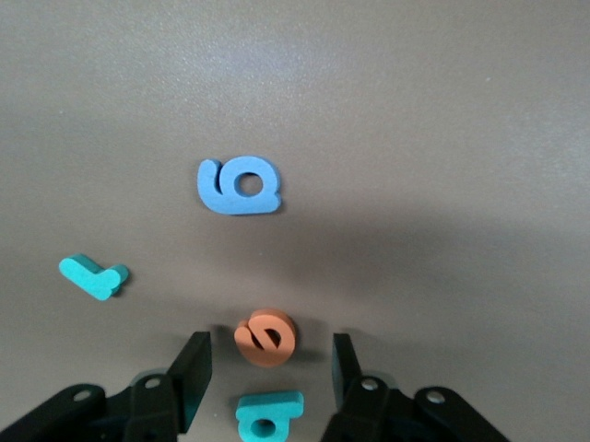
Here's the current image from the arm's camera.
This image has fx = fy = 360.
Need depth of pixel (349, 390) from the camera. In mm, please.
112 mm.
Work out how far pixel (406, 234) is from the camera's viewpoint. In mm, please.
156 mm.
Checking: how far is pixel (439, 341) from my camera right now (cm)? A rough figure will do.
16 cm.
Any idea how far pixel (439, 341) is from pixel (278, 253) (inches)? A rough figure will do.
3 in.
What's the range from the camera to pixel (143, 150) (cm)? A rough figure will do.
15 cm.
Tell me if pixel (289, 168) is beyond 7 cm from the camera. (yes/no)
Yes.
